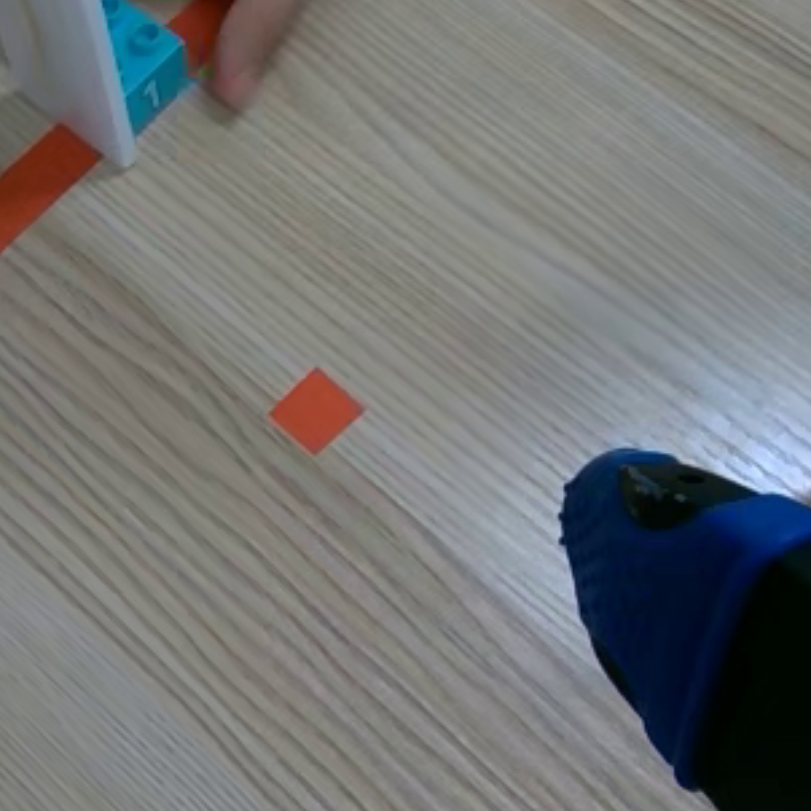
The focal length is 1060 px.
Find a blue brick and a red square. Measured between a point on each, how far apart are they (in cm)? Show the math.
Blue brick: pixel (146, 49), depth ≈ 31.8 cm
Red square: pixel (312, 412), depth ≈ 30.0 cm
Gap across the image ≈ 12.2 cm
Depth gap = 31.8 − 30.0 = 1.8 cm
Total distance = √(gap across the image² + depth gap²) = √(12.2² + 1.8²) = 12.3 cm
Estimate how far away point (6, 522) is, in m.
0.295
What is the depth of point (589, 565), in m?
0.114
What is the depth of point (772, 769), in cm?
8.8
